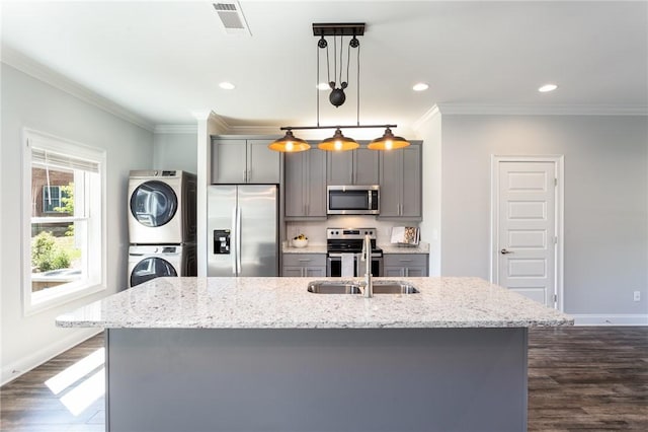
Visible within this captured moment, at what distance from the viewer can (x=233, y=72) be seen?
280 centimetres

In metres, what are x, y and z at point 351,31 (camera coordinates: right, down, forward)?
(0.18, -1.21, 2.12)

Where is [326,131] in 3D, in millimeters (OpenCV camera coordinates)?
(36, -1204, 4590)

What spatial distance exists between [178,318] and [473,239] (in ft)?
10.6

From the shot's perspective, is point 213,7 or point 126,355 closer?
point 126,355

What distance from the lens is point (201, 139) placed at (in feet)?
13.0

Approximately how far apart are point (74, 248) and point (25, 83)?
1.61m

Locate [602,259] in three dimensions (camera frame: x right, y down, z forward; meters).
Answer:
(3.22, 0.50, 3.72)

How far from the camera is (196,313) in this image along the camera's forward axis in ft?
4.79

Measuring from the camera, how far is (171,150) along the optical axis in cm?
457

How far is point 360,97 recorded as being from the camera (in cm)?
339

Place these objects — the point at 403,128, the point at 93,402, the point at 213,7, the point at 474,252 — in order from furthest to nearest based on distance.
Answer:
1. the point at 403,128
2. the point at 474,252
3. the point at 93,402
4. the point at 213,7

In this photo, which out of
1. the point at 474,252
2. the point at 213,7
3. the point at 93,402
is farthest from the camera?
the point at 474,252

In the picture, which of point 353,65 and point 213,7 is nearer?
point 213,7

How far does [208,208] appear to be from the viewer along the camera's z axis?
12.9 ft

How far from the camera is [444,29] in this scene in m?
2.15

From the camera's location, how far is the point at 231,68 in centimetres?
272

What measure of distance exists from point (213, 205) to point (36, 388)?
222cm

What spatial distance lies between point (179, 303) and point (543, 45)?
2942 millimetres

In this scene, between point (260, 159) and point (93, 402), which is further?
point (260, 159)

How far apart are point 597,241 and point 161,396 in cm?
454

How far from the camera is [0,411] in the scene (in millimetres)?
2123

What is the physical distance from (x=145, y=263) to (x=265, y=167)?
6.05 feet
